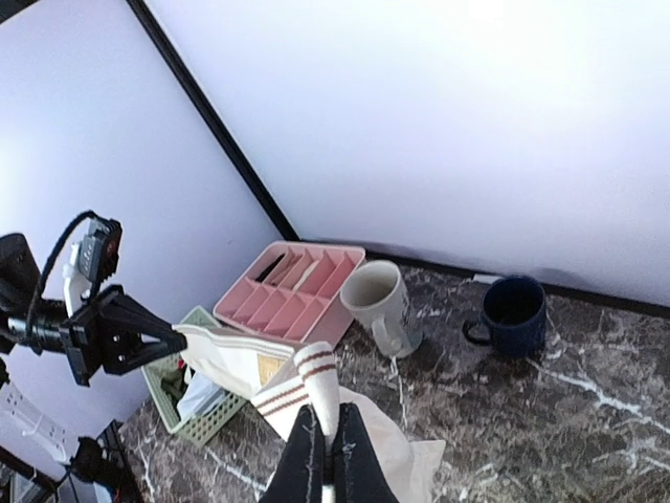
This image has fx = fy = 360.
- point x=343, y=319 z-depth: 63.6 cm
- point x=285, y=217 z-depth: 101.4 cm
- point x=67, y=179 z-depth: 65.4 cm
